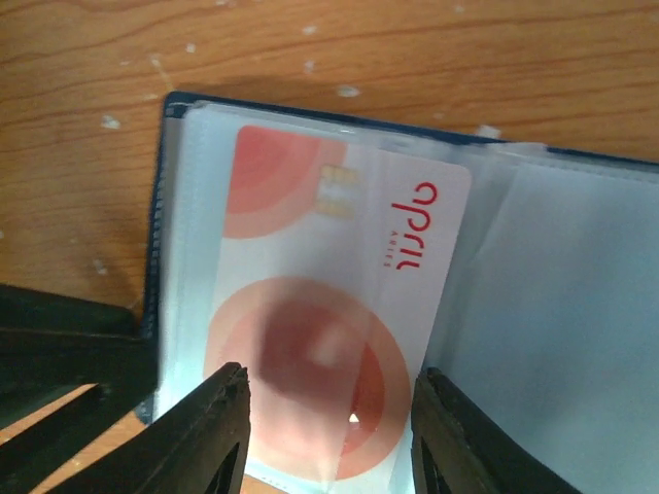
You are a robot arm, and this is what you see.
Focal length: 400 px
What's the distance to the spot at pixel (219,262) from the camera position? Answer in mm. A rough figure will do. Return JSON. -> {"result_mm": 101}
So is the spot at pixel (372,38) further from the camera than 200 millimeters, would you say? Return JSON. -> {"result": false}
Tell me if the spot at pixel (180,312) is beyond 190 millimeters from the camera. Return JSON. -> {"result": false}
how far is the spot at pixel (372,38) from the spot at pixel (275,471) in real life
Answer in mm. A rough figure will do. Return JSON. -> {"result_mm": 110}
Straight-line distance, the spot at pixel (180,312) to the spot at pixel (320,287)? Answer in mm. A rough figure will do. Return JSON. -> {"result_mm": 41}
